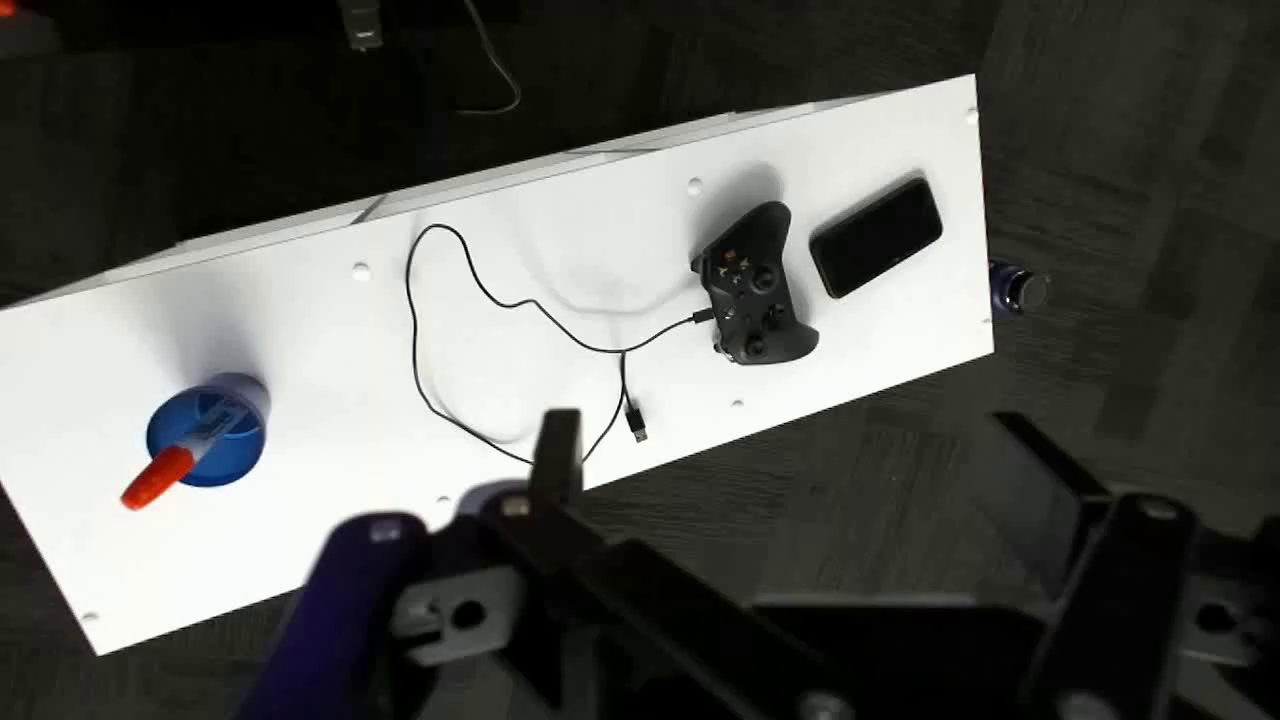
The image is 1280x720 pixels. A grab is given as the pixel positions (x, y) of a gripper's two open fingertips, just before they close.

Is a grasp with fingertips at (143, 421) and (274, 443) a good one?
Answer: Yes

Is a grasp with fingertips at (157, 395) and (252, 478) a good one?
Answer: Yes

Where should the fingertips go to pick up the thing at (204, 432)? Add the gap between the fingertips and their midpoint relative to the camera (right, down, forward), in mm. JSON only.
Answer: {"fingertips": [[147, 403], [265, 467]], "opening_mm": 90, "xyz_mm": [-321, 54, 541]}

